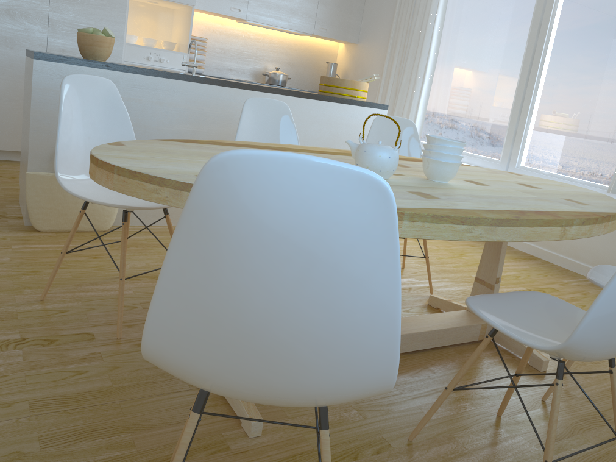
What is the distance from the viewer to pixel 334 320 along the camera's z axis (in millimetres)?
827

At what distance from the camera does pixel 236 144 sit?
6.93 feet

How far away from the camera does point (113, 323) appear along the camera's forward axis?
2.09 m

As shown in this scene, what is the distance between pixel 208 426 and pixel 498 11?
4.24 meters

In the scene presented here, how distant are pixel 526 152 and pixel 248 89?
91.8 inches

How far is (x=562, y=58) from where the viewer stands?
13.2ft

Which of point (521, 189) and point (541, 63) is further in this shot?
point (541, 63)

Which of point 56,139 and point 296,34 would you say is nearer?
point 56,139

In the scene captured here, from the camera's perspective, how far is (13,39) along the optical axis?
13.8ft

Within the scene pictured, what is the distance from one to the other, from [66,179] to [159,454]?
1119 mm

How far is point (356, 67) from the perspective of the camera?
6053 mm

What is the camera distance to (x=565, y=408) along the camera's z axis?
2.01 m

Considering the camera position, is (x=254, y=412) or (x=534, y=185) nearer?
(x=254, y=412)

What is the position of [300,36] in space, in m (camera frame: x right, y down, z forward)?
(-0.08, -2.23, 6.06)

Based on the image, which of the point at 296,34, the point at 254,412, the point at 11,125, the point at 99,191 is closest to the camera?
the point at 254,412

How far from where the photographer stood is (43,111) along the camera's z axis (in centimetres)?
287

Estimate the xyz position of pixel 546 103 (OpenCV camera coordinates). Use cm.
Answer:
(185, -99, 414)

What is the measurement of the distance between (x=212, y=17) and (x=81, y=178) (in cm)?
394

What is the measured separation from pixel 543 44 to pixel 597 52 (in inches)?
17.4

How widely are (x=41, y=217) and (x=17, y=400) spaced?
158 cm

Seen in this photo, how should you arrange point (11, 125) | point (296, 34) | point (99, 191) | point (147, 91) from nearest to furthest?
1. point (99, 191)
2. point (147, 91)
3. point (11, 125)
4. point (296, 34)

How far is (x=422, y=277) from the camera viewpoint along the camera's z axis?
10.6ft

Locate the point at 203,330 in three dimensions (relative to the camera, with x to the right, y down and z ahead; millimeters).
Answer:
(-163, 154, 850)
